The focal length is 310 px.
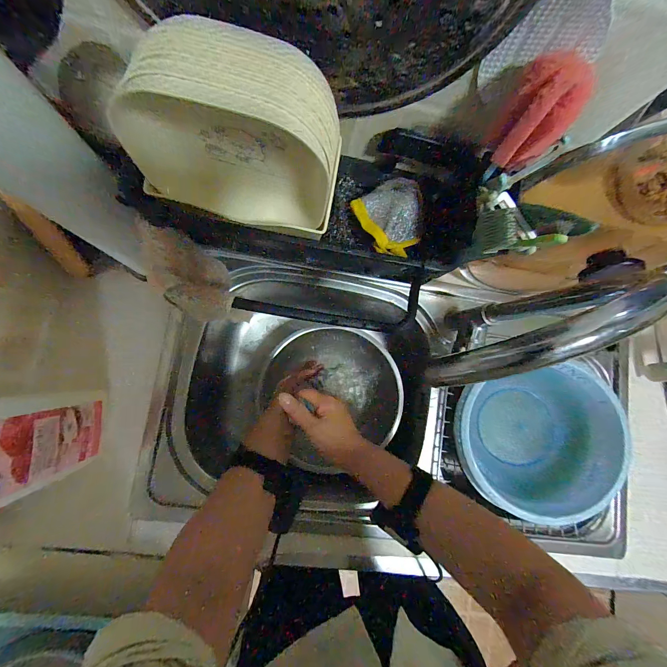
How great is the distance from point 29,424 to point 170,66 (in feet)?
1.108

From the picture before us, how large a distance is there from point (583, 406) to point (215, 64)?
62.8cm

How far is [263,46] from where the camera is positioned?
7.33 inches

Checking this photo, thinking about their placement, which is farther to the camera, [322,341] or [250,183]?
[322,341]

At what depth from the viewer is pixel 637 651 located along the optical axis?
0.659 ft

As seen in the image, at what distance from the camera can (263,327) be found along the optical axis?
0.630m

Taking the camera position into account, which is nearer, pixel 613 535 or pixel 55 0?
pixel 55 0

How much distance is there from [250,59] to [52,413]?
14.95 inches

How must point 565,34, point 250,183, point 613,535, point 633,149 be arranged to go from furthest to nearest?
point 613,535, point 633,149, point 250,183, point 565,34

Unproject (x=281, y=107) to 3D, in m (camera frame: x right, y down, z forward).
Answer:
(-0.030, -0.131, 0.179)

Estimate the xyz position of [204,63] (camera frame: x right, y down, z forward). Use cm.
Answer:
(-7.3, -15.2, 17.5)

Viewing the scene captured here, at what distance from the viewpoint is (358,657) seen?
354mm

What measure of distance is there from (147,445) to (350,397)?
0.351 metres

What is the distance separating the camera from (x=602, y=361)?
542mm

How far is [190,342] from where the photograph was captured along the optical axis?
464 millimetres

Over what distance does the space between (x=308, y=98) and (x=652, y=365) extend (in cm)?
69.3

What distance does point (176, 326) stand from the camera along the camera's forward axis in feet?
1.497

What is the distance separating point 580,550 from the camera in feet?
1.645

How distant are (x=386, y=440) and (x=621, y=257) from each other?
1.397 ft

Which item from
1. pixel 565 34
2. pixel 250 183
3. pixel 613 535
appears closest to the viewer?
pixel 565 34

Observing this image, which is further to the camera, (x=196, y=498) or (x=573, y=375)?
(x=573, y=375)

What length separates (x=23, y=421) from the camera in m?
0.297

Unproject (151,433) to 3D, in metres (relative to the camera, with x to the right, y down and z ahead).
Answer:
(-0.255, 0.140, 0.439)
